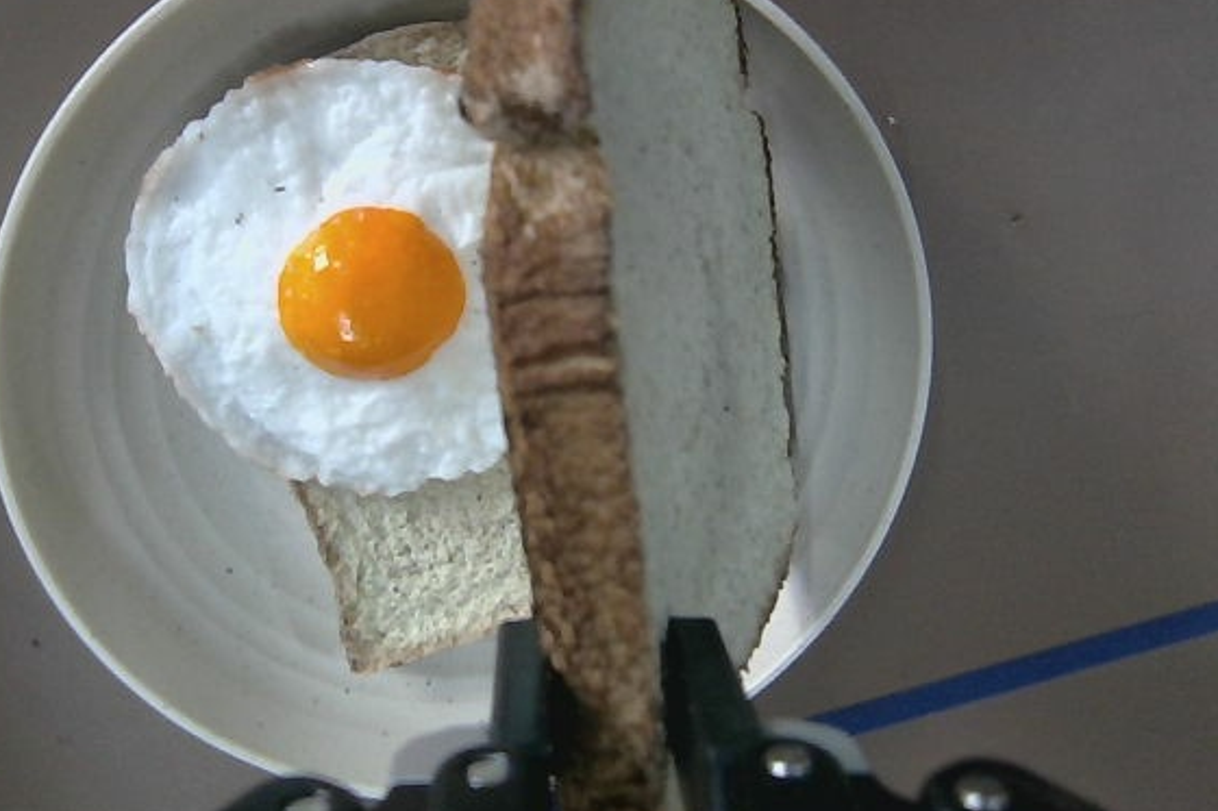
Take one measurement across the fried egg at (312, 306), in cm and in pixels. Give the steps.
True size ≈ 8.7 cm
Opposite edges: (301, 63), (320, 482)
Size in pixels = √((320 - 301)² + (482 - 63)²) = 419 px
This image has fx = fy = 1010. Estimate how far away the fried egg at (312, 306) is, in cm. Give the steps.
Depth = focal length · true size / size in pixels = 1010 · 8.7 / 419 = 21.0 cm
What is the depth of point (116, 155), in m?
0.20
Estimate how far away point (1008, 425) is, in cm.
25.9
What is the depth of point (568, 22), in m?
0.13
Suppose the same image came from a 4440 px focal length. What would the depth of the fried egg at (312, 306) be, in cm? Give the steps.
Depth = focal length · true size / size in pixels = 4440 · 8.7 / 419 = 92.2 cm
